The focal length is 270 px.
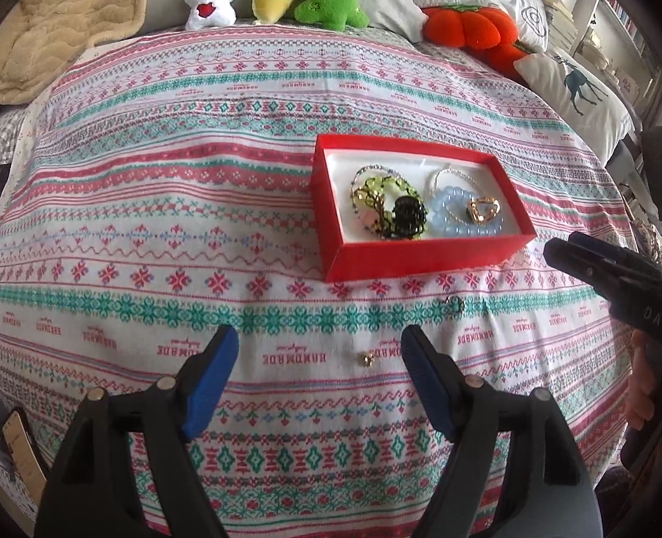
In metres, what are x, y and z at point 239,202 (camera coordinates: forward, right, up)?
(0.199, -0.073, 0.053)

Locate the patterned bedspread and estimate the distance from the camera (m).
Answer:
[200,197], 0.187 m

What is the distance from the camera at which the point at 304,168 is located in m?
0.23

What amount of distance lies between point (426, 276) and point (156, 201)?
221 millimetres

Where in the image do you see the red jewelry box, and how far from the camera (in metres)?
(415, 253), 0.164 metres

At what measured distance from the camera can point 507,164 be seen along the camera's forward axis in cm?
29.6

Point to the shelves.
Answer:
(621, 38)

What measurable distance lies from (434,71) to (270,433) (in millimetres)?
509

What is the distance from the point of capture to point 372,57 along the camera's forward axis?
301mm

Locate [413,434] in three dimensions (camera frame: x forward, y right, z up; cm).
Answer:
(14.6, 5.6, -11.0)

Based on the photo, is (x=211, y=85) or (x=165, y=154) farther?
(x=211, y=85)

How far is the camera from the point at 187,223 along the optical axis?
168mm

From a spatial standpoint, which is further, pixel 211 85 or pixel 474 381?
pixel 211 85

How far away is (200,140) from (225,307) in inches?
6.17

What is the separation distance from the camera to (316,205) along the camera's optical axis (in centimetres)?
20.1

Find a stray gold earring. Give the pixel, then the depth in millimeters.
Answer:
[366, 358], 168 millimeters

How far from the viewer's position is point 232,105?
0.23 metres

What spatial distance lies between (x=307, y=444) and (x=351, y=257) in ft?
0.39

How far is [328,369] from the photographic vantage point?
0.16m

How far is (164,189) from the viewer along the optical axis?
0.17 meters

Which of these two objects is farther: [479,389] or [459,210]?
[459,210]
